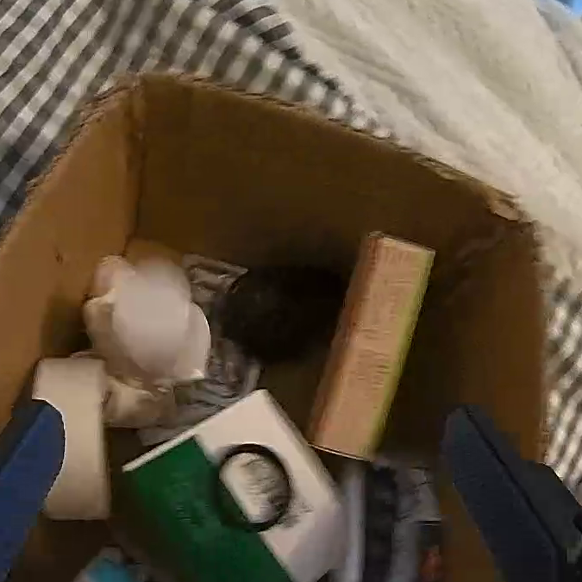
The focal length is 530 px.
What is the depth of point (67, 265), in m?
0.22
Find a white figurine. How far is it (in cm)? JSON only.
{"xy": [149, 316], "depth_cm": 24.1}
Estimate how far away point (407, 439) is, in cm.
27.1
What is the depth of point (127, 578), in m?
0.20
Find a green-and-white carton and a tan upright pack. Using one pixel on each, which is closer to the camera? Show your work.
Green-and-white carton: pixel (227, 522), depth ~ 19.9 cm
Tan upright pack: pixel (373, 346), depth ~ 23.5 cm
Depths: 19.9 < 23.5
Answer: green-and-white carton
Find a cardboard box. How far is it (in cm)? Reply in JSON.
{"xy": [102, 225], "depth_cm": 24.5}
